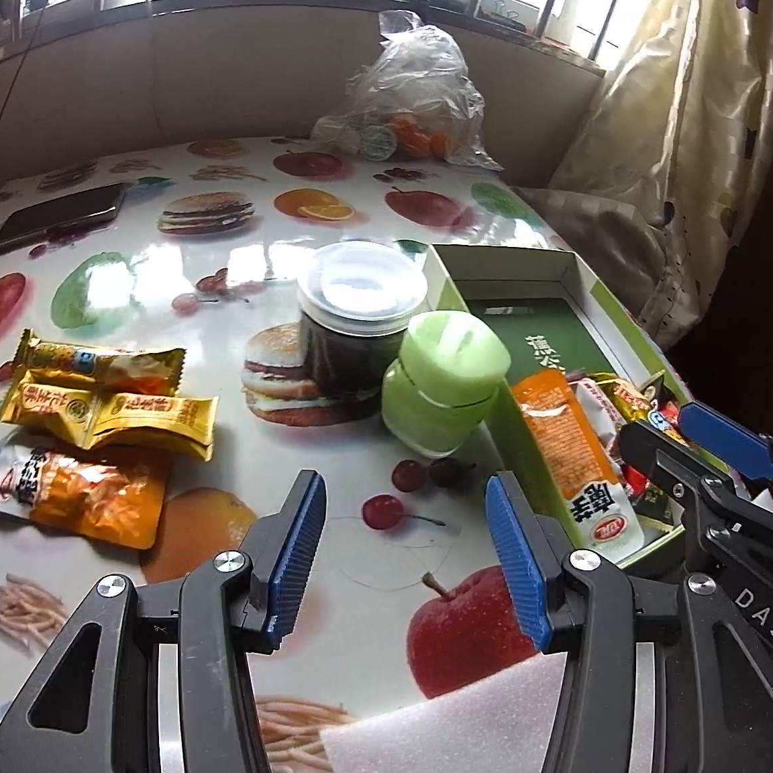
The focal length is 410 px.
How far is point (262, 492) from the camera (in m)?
0.19
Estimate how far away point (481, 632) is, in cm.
16.7
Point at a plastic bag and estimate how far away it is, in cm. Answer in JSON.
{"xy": [414, 103], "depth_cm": 41.6}
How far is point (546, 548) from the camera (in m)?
0.08
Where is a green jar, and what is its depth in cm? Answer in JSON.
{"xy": [447, 370], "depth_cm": 17.8}
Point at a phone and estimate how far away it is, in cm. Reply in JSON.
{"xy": [90, 209], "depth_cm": 29.8}
